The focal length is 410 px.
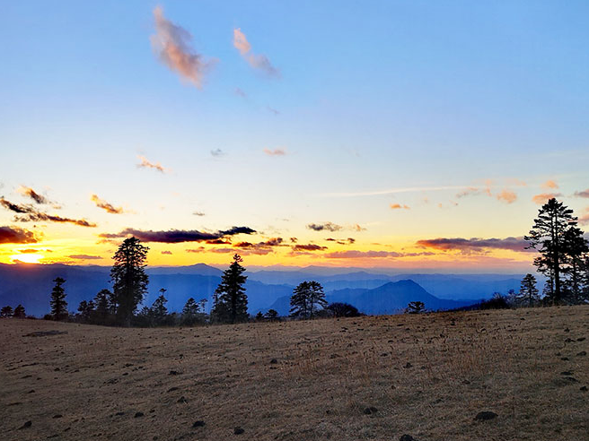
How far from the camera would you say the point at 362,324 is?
1026 inches

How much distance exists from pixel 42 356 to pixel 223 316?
48524 millimetres

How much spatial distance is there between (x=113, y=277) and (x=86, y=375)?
56.7 meters

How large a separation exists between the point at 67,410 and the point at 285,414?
27.6ft

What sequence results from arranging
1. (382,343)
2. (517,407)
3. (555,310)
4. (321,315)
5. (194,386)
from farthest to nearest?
(321,315)
(555,310)
(382,343)
(194,386)
(517,407)

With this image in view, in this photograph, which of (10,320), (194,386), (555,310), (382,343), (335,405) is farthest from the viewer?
(10,320)

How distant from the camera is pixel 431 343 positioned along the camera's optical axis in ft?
58.3

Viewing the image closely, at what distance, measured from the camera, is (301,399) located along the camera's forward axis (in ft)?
41.8

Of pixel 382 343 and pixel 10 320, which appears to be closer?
pixel 382 343

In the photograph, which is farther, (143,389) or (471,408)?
(143,389)

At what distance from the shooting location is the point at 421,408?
1071 cm

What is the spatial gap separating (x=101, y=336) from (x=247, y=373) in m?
20.3

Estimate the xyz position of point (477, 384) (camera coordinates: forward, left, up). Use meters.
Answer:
(11.81, -5.29, -4.76)

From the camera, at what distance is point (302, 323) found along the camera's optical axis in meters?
30.6

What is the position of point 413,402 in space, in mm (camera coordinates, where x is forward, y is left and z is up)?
(11240, -3275, -5014)

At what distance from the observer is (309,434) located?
10135mm

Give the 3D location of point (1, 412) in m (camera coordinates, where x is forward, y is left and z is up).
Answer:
(15.10, 10.70, -7.05)

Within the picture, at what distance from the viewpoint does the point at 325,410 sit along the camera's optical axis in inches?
455

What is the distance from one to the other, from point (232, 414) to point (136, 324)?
176 ft

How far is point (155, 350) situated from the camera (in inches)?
945

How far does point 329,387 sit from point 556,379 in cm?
657

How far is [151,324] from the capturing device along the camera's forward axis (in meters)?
54.0

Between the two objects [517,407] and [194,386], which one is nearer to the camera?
[517,407]
